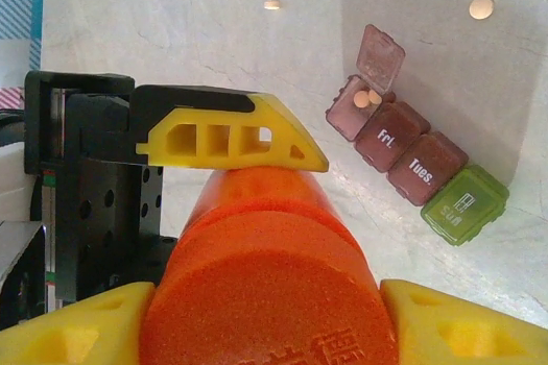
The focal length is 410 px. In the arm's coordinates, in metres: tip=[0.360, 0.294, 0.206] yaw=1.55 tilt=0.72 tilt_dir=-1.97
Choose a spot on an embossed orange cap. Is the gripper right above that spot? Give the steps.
Embossed orange cap: pixel (271, 306)
Spot straight below the gripper: (261, 305)
Offset right in the picture ~ 0.012 m
Offset up in the picture ~ 0.010 m
Picture right, in the arm's axes = (cos(yaw), sin(yaw)) = (cos(1.55), sin(1.55)) = (0.021, 1.000)
Picture up, in the arm's axes = (-sin(yaw), cos(yaw)) = (-1.000, 0.021)
Move = offset right * picture right + offset up * picture up = 0.012 * (0.021, 1.000) + 0.010 * (-1.000, 0.021) = (-0.010, 0.012) m
Target = tip + move = (0.360, 0.294) + (-0.010, 0.012) = (0.350, 0.306) m
Distance to move = sqrt((-0.010)**2 + 0.012**2) = 0.016 m
Lined up (within 0.02 m)? 0.016 < 0.02, so yes
